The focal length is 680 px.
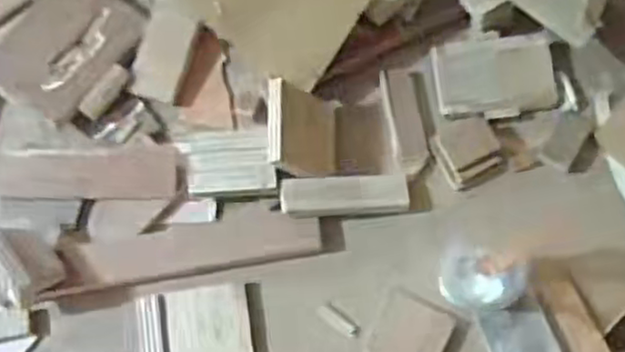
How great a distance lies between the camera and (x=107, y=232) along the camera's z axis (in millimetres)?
667

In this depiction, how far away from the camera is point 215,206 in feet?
2.247

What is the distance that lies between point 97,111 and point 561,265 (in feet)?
1.609

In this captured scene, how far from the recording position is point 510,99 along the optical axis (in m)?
0.693

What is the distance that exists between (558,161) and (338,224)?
0.230 m

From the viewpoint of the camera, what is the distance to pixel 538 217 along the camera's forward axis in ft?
2.192

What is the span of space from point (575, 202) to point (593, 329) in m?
0.129

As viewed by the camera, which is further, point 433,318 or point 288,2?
point 288,2

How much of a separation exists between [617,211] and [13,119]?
62.1 cm

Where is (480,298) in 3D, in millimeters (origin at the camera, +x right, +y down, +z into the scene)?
(158, 115, 624)

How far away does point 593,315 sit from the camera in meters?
0.630

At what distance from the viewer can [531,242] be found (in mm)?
660

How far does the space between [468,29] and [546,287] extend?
0.280 meters

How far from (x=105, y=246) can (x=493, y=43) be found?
44.3 cm

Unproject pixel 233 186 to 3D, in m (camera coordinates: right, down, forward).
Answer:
(-0.074, 0.011, 0.650)

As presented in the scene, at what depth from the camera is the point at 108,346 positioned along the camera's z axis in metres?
0.636

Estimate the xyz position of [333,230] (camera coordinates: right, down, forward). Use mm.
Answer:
(21, 55, 672)

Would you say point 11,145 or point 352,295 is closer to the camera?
point 352,295

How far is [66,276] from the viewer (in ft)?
2.104

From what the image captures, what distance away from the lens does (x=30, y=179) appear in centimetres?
71.0

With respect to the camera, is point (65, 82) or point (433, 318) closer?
point (433, 318)
